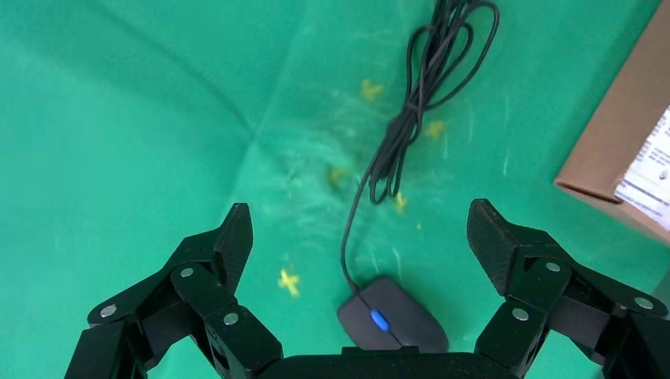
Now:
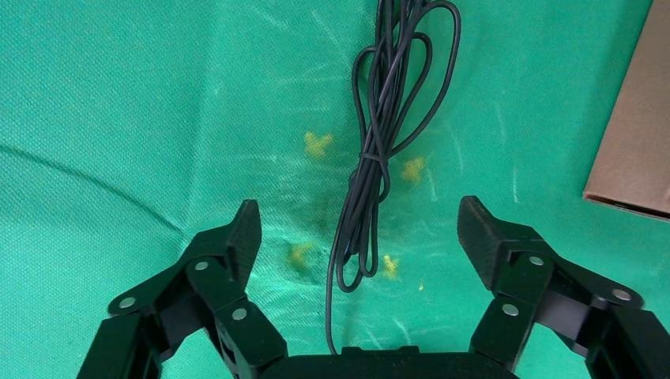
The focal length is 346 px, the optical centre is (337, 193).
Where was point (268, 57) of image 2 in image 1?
[351, 13]
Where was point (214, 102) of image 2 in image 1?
[304, 37]
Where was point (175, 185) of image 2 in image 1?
[259, 95]
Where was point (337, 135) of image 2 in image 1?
[387, 87]
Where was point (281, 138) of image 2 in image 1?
[345, 79]
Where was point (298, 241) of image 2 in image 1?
[338, 164]
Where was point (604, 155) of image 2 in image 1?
[577, 154]
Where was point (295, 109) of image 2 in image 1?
[361, 58]
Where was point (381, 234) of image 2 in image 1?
[399, 174]
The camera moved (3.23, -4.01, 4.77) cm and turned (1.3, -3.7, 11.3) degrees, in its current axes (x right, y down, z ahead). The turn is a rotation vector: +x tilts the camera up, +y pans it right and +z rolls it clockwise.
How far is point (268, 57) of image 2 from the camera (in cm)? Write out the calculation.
In image 1: (351, 13)
Lens distortion: small
With the camera's turn undone = (351, 13) rotated by (-1.3, 3.7, -11.3) degrees = (339, 21)
Parallax in x = 339 - 268 = 71 px
Pixels from centre = 339 - 337 = 2 px
Depth = (focal length * move right - pixels from centre * move ahead) / parallax = (346 * 3.23 - 2 * 4.77) / 71 = (1117.58 - 9.54) / 71 = 1108.04 / 71 = 15.6 cm
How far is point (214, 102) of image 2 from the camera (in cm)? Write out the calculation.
In image 1: (304, 37)
Lens distortion: small
With the camera's turn undone = (304, 37) rotated by (-1.3, 3.7, -11.3) degrees = (298, 54)
Parallax in x = 298 - 214 = 84 px
Pixels from centre = 298 - 337 = -39 px
Depth = (focal length * move right - pixels from centre * move ahead) / parallax = (346 * 3.23 - (-39) * 4.77) / 84 = (1117.58 - (-186.03)) / 84 = 1303.61 / 84 = 15.5 cm
